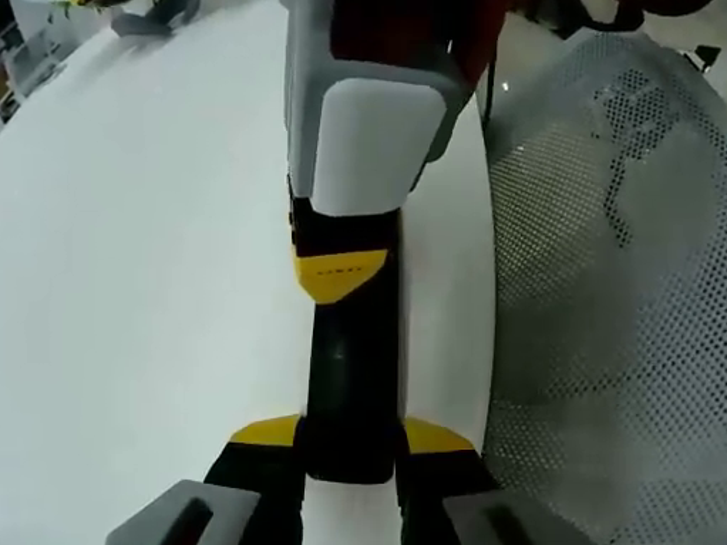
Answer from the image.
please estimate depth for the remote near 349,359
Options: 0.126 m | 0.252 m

0.126 m

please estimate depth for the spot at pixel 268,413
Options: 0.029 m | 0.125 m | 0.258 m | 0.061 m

0.125 m

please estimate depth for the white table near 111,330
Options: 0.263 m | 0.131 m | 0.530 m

0.131 m

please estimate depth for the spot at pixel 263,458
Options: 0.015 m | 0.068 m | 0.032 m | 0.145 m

0.068 m

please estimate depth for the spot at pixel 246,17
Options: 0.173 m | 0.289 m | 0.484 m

0.289 m

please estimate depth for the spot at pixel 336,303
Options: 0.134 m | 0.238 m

0.134 m

